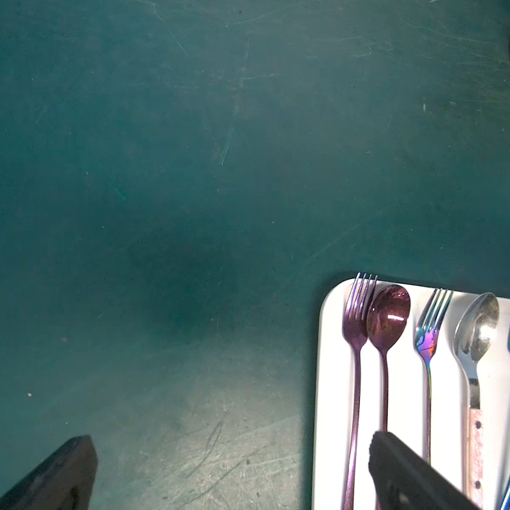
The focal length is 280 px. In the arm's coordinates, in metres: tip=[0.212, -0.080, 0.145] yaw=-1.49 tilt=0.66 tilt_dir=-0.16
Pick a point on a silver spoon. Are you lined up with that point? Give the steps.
Silver spoon: pixel (474, 335)
Going straight down, the gripper lands at: (202, 369)
Offset right in the image ~ 0.246 m
Offset up in the image ~ 0.022 m
Image right, in the arm's axes = (cos(yaw), sin(yaw)) = (cos(-1.49), sin(-1.49)) = (0.081, -0.997)
Image up, in the arm's axes = (-sin(yaw), cos(yaw)) = (0.997, 0.081)
Move = offset right * image right + offset up * image up = 0.246 * (0.081, -0.997) + 0.022 * (0.997, 0.081) = (0.042, -0.243) m
New position = tip + move = (0.212, -0.080) + (0.042, -0.243) = (0.254, -0.323) m
Distance to move = sqrt(0.042**2 + (-0.243)**2) = 0.247 m
Lined up (within 0.02 m)? 0.247 >= 0.02, so no
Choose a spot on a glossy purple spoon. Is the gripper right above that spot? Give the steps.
Glossy purple spoon: pixel (389, 310)
Going straight down, the gripper lands at: (202, 369)
Offset right in the image ~ 0.158 m
Offset up in the image ~ 0.042 m
Image right, in the arm's axes = (cos(yaw), sin(yaw)) = (cos(-1.49), sin(-1.49)) = (0.081, -0.997)
Image up, in the arm's axes = (-sin(yaw), cos(yaw)) = (0.997, 0.081)
Move = offset right * image right + offset up * image up = 0.158 * (0.081, -0.997) + 0.042 * (0.997, 0.081) = (0.055, -0.154) m
New position = tip + move = (0.212, -0.080) + (0.055, -0.154) = (0.267, -0.234) m
Distance to move = sqrt(0.055**2 + (-0.154)**2) = 0.164 m
Lined up (within 0.02 m)? 0.164 >= 0.02, so no
